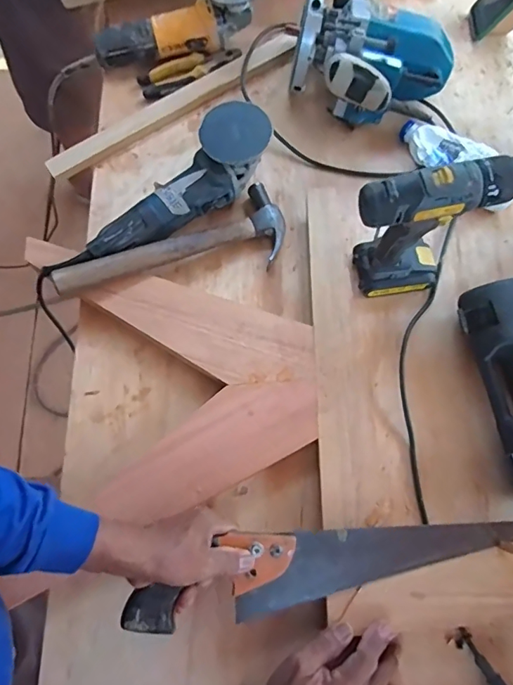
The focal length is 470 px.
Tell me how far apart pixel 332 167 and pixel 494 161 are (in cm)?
28.8

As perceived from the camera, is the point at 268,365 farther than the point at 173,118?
No

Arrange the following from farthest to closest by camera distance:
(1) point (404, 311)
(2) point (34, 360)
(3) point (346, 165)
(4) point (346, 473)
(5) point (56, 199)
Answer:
(2) point (34, 360)
(5) point (56, 199)
(3) point (346, 165)
(1) point (404, 311)
(4) point (346, 473)

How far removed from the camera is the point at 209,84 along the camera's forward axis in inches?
30.35

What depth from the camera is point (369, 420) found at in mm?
568

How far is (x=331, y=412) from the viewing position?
56.9 cm

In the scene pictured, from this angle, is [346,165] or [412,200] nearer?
[412,200]

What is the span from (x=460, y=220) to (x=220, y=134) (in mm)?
375

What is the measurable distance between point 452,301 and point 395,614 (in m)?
0.398

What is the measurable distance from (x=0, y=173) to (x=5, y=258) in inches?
12.27

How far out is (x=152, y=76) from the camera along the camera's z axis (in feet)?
2.551

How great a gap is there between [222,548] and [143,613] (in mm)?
103

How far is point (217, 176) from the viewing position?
0.647 metres

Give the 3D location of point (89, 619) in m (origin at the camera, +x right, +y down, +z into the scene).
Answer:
(-0.190, 0.316, 0.531)

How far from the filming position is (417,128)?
716mm

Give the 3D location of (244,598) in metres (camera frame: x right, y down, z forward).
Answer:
(-0.013, 0.270, 0.491)

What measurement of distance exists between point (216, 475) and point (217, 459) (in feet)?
0.059

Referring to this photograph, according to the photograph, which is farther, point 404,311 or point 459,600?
point 404,311

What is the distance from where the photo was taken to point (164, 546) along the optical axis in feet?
1.475

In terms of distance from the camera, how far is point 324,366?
59.2 centimetres

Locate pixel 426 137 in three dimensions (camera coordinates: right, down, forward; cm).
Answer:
(26.0, -31.4, 71.3)

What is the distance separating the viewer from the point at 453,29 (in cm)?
82.5

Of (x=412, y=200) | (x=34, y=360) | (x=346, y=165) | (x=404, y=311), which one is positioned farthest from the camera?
(x=34, y=360)
